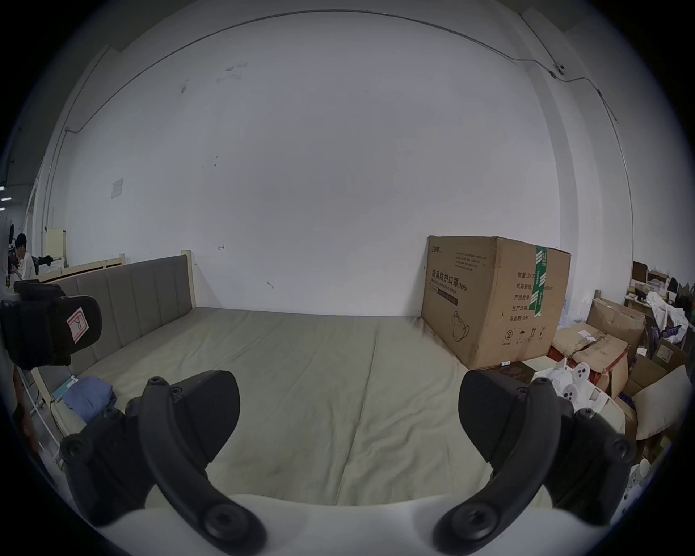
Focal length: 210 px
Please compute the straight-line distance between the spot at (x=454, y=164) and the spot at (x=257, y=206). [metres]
Around 1.23 m, point to point.
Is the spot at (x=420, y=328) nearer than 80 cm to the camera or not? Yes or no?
No
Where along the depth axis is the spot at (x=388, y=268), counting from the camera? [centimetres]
That's 117 cm.
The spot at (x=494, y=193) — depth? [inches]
It's about 42 in away.
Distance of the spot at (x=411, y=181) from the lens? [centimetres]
Its depth is about 107 cm.
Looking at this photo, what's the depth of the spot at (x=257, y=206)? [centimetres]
Somewhere near 108 cm.
